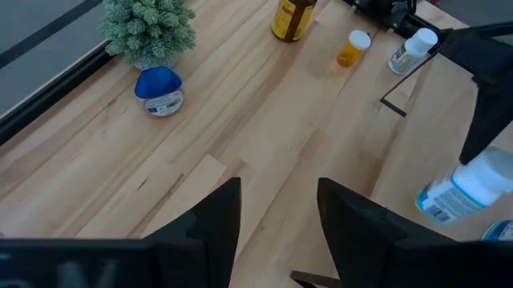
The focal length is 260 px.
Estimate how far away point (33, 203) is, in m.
0.367
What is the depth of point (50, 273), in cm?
3.4
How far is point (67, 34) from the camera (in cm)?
145.5
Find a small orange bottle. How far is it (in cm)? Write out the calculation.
Position in the image: (357, 45)
Edge pixels: (345, 44), (361, 54)
Span in pixels = sqrt((361 - 345)^2 + (54 - 44)^2) = 19 px
Physical span ≈ 4.0 cm
Depth = focal length * physical span / span in pixels = 260 * 4.0 / 19 = 54.7 cm
